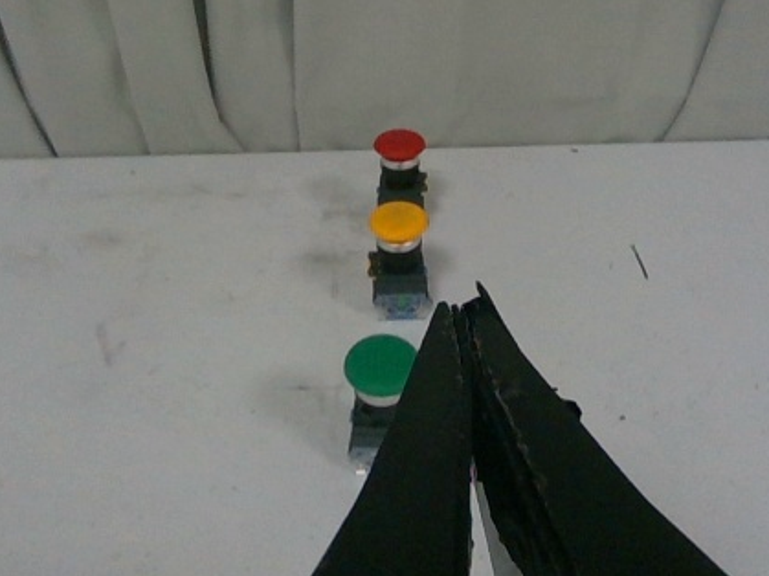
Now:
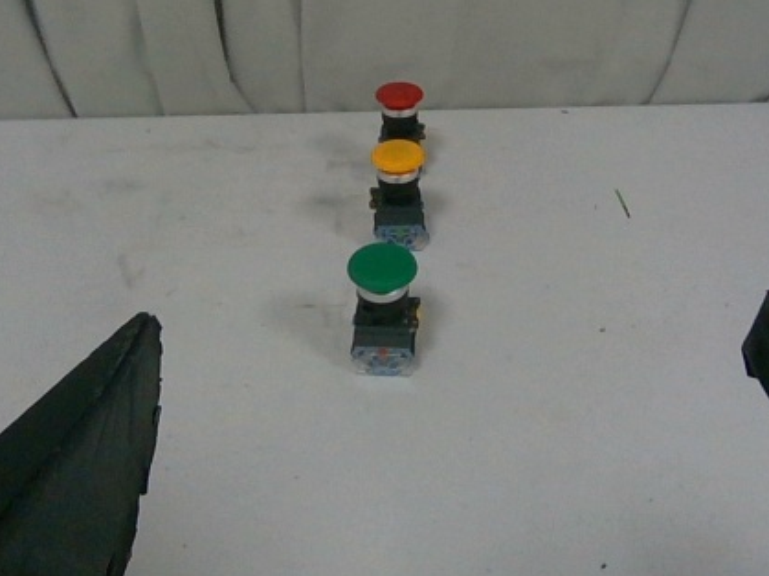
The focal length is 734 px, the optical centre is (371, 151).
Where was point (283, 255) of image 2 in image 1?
[275, 325]
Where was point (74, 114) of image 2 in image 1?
[54, 154]
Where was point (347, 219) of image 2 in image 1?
[344, 279]
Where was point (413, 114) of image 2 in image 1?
[415, 165]
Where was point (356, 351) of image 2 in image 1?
[355, 451]
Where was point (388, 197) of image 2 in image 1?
[388, 264]
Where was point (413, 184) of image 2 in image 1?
[415, 251]
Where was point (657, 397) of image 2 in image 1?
[685, 502]
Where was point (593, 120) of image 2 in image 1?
[605, 160]
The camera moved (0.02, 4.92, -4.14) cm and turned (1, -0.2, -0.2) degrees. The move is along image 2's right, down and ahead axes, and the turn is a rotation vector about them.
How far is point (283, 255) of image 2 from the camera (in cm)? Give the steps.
Same point in image 1: (275, 325)
Lens distortion: small
Corrected for the turn = (275, 325) rotated by (-1, 0.2, 0.2) degrees = (277, 338)
Shift in y = 338 - 255 = 83 px
Pixels from centre = 338 - 151 = 187 px
Depth = (focal length * move down - pixels from centre * move ahead) / shift = (734 * 4.92 - 187 * (-4.14)) / 83 = (3611.28 - (-774.18)) / 83 = 4385.46 / 83 = 52.8 cm
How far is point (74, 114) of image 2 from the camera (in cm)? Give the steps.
Same point in image 1: (54, 154)
Lens distortion: small
Corrected for the turn = (54, 154) rotated by (-1, 0.2, 0.2) degrees = (57, 166)
Shift in y = 166 - 114 = 52 px
Pixels from centre = 166 - 151 = 15 px
Depth = (focal length * move down - pixels from centre * move ahead) / shift = (734 * 4.92 - 15 * (-4.14)) / 52 = (3611.28 - (-62.1)) / 52 = 3673.38 / 52 = 70.6 cm
